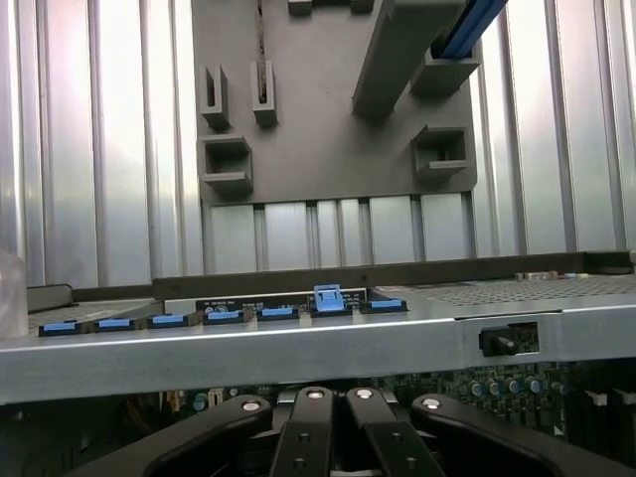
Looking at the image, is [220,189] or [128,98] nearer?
[220,189]

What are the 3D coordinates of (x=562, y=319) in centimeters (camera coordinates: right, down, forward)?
(8.1, 2.5, 12.8)

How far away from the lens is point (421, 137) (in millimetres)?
278

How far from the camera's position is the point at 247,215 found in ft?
0.983

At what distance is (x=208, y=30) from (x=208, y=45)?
0.039ft

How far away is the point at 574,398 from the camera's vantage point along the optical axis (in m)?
0.271

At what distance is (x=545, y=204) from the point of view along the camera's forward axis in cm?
30.3

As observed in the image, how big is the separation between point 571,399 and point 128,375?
28.9 centimetres

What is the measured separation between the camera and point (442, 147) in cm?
29.1

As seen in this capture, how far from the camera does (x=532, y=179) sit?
304 mm

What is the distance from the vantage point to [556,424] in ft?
0.895

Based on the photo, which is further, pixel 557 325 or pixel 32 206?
pixel 32 206

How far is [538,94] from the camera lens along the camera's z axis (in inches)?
12.12

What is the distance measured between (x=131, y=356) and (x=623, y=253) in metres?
0.287

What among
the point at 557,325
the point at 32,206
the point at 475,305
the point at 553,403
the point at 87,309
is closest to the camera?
the point at 557,325

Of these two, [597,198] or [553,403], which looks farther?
[597,198]

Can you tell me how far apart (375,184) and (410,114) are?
0.061 metres

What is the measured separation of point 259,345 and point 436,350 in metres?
0.057

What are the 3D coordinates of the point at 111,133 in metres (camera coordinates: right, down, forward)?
(-0.160, -0.086, 0.303)

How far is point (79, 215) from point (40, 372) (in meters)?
0.208

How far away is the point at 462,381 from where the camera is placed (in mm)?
273

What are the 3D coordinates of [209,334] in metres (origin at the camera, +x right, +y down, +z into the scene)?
(-0.035, 0.029, 0.126)

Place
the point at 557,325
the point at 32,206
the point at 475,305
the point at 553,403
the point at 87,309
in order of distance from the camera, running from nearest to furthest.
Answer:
the point at 557,325 < the point at 475,305 < the point at 87,309 < the point at 553,403 < the point at 32,206
